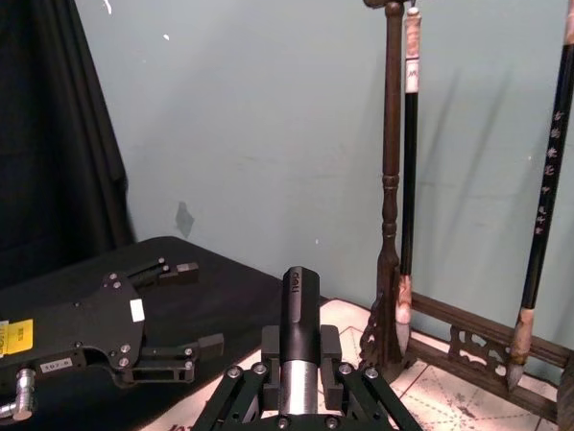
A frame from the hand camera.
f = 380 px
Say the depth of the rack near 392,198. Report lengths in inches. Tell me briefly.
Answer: 11.7 inches, roughly.
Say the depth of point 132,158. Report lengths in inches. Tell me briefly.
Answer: 33.1 inches, roughly.
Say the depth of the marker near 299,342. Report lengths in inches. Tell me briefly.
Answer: 6.1 inches, roughly.
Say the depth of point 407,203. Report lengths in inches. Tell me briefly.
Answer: 10.8 inches, roughly.
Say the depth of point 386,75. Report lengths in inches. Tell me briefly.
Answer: 10.6 inches, roughly.
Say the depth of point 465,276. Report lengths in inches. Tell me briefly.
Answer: 15.2 inches, roughly.
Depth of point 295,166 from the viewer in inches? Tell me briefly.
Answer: Roughly 20.0 inches.
